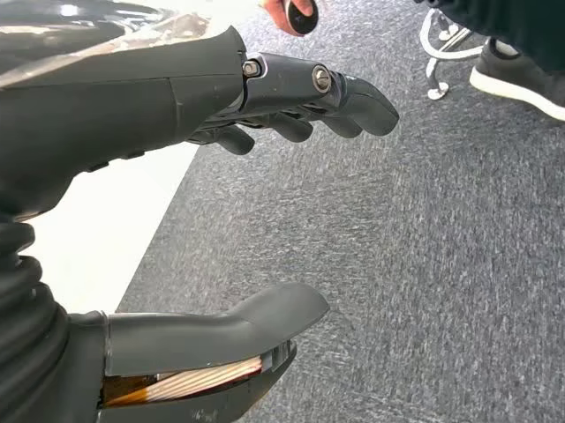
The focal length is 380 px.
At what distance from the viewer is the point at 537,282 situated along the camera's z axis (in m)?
0.562

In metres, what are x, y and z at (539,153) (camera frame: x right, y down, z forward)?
(0.452, -0.102, 0.652)

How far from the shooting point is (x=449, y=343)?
602 mm

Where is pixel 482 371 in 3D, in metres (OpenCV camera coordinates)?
(0.297, 0.238, 0.556)

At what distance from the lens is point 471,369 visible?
22.26 inches

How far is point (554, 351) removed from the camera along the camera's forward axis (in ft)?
1.677

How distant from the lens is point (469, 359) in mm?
574

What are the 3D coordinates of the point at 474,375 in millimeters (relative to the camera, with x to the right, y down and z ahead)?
(286, 245, 558)

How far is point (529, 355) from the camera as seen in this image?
52.6cm

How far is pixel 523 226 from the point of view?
612mm

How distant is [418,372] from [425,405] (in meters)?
0.049

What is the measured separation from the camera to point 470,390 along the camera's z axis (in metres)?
0.553

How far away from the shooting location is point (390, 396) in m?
0.626
